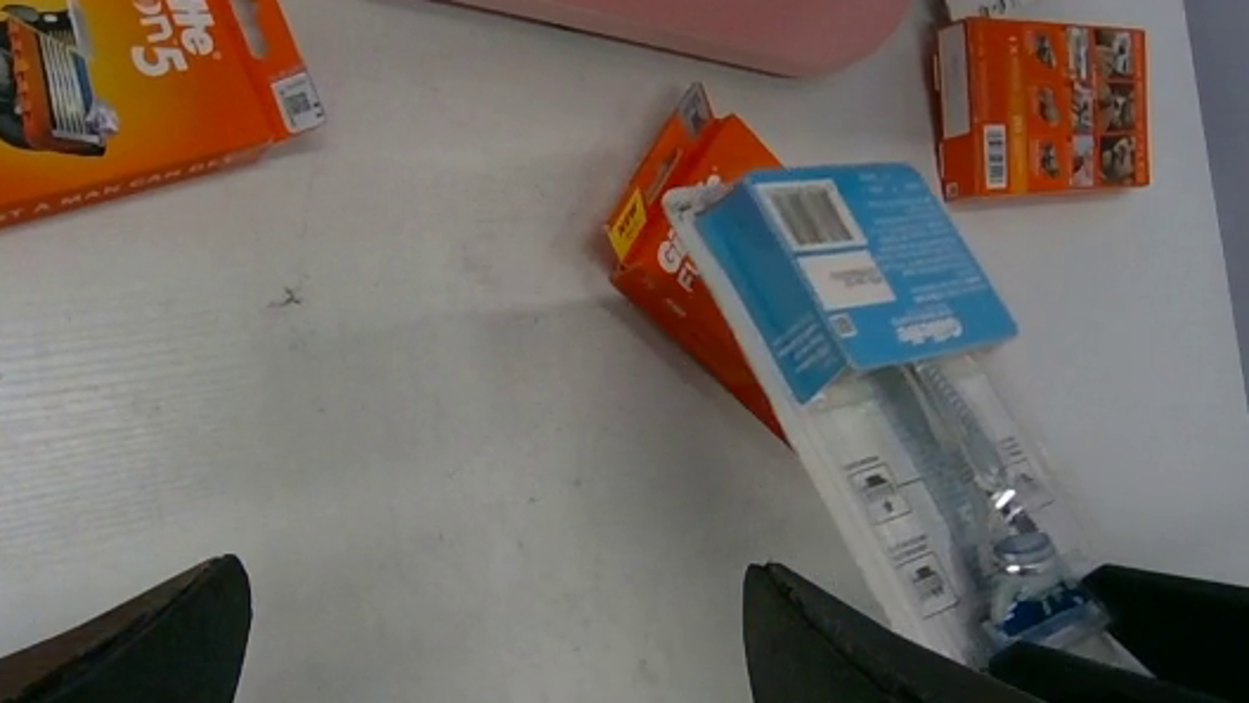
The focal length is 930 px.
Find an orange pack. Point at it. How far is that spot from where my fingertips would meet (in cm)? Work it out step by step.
Where the fingertips would meet: pixel (498, 577), depth ≈ 14.9 cm
Orange pack: pixel (1042, 98), depth ≈ 54.2 cm
Forward = object depth - fingertip depth = 54.2 - 14.9 = 39.3 cm
Right of the fingertips ≈ 30.7 cm
Down from the fingertips ≈ -23.6 cm
Total distance = sqrt(forward^2 + right^2 + down^2) = sqrt(39.3^2 + 30.7^2 + (-23.6)^2) = 55.2 cm
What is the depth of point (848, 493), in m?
0.254
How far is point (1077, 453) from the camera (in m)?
0.590
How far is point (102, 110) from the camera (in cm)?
31.4
